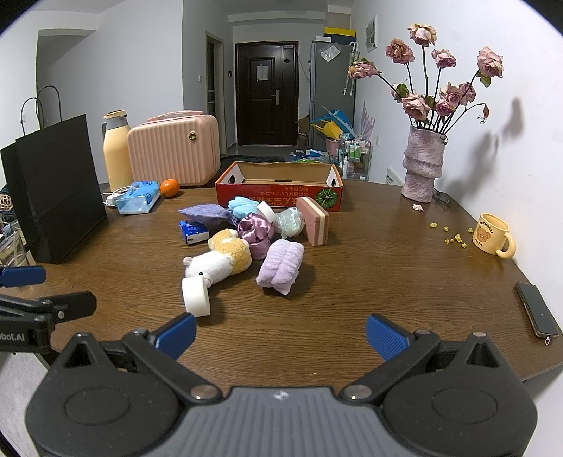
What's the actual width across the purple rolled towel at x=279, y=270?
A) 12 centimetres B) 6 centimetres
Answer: B)
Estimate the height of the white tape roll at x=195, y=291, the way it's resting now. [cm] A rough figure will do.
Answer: 6 centimetres.
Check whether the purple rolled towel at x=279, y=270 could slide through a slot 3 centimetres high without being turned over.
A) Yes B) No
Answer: B)
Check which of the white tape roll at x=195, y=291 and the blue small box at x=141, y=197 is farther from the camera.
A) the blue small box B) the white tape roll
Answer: A)
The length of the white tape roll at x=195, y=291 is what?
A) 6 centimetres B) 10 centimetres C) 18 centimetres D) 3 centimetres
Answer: A)
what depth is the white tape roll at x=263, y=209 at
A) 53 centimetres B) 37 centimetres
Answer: A)
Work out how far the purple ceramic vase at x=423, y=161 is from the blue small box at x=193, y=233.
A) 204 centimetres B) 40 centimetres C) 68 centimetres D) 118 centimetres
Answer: C)
